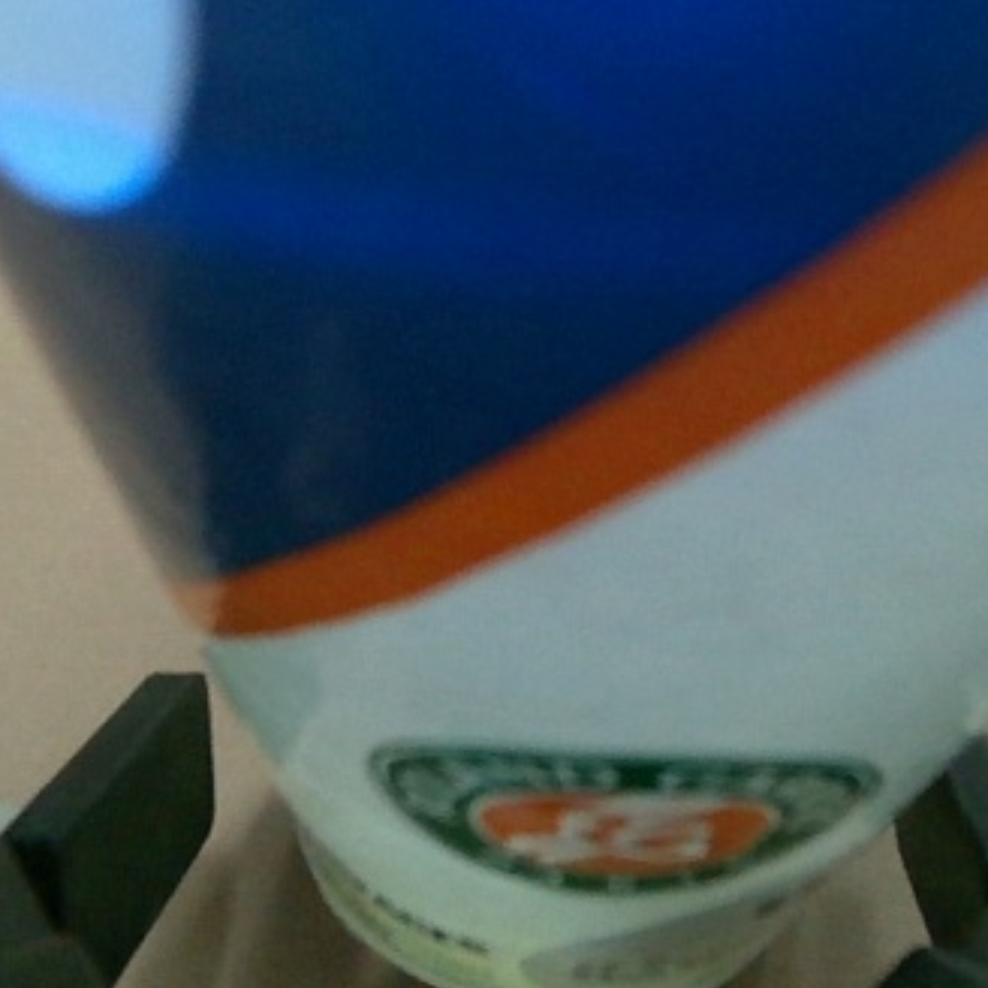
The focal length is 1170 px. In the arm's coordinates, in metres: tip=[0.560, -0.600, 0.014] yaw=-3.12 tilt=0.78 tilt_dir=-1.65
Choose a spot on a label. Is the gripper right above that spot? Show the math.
Label: pixel (567, 823)
Spot straight below the gripper: (559, 767)
Error right in the image ~ 0.000 m
Error up in the image ~ -0.022 m
Image right, in the arm's axes = (cos(yaw), sin(yaw)) = (cos(-3.12), sin(-3.12)) = (-1.000, -0.022)
Image up, in the arm's axes = (-sin(yaw), cos(yaw)) = (0.022, -1.000)
Move = error right * image right + error up * image up = 0.000 * (-1.000, -0.022) + (-0.022) * (0.022, -1.000) = (0.000, 0.022) m
Goal = tip + move = (0.560, -0.600) + (0.000, 0.022) = (0.560, -0.578) m
Length of the move = sqrt(0.000**2 + 0.022**2) = 0.022 m
Lined up (within 0.02 m)? 0.022 >= 0.02, so no
